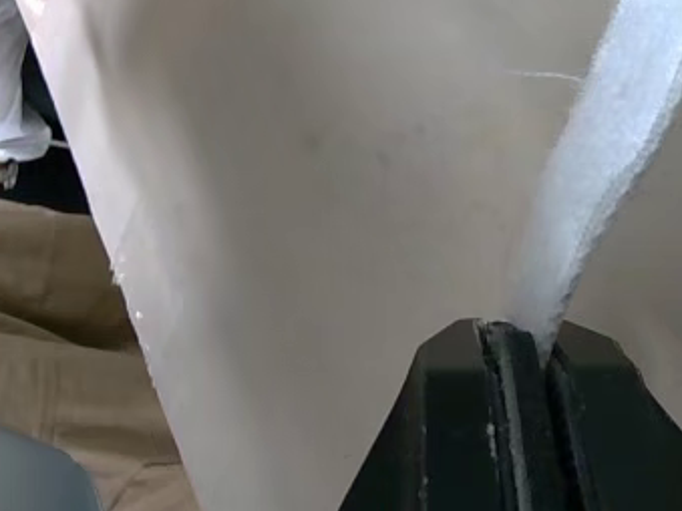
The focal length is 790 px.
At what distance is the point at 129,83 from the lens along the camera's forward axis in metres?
0.272

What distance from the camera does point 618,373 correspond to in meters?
0.072

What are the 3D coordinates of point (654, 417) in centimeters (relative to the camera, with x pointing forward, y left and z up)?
(6.7, -2.8, -1.4)

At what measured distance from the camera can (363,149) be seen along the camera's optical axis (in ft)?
0.564

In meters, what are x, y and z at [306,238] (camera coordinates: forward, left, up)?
(0.182, 0.007, 0.004)

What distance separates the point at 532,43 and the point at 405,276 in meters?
0.050

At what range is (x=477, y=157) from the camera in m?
0.146

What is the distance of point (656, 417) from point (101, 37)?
0.900ft

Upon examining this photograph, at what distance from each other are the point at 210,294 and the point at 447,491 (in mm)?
155

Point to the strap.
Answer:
(612, 141)

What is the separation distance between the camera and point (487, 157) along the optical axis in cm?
14.4

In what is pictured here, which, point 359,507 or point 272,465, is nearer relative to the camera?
point 359,507

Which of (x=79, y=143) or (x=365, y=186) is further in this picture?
(x=79, y=143)

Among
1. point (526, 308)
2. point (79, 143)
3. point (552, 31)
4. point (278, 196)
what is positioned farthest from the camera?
point (79, 143)

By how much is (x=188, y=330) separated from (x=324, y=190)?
0.063 m

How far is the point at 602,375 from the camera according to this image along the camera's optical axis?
0.235ft

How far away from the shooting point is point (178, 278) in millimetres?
225

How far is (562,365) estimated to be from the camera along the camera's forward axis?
0.242ft
